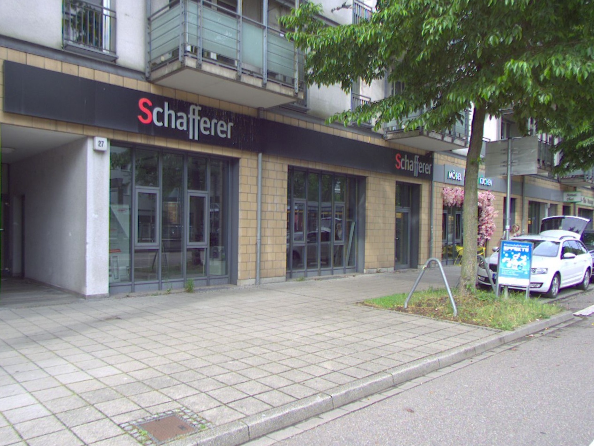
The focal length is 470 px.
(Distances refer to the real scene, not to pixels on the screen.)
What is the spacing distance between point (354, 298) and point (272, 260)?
9.15 ft

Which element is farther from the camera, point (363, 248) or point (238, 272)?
point (363, 248)

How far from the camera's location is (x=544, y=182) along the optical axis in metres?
27.1

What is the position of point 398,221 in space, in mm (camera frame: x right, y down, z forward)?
(3924, -51, 19037)

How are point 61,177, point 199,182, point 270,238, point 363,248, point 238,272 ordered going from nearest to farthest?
point 61,177 < point 238,272 < point 270,238 < point 363,248 < point 199,182

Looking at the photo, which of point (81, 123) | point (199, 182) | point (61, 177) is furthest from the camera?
point (199, 182)

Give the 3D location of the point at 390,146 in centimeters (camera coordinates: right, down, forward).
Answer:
(297, -235, 1559)

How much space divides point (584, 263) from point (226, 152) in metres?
10.1

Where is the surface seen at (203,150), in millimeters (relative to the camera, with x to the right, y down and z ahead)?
(-2086, -1545, 10210)

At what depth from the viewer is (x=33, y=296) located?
27.1ft

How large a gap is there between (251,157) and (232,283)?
298 centimetres

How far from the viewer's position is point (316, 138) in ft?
42.0

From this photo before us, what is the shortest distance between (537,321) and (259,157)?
653cm

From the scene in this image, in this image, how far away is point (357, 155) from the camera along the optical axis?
1419cm

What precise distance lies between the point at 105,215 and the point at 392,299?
21.1 ft

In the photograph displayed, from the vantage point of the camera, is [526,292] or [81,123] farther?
[526,292]

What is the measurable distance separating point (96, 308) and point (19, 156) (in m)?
5.62

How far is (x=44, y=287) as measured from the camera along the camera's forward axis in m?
9.41

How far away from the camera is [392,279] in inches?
528

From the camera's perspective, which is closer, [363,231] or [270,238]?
[270,238]

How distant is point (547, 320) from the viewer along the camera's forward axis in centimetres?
853

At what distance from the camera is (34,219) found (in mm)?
10338

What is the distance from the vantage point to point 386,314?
814 centimetres
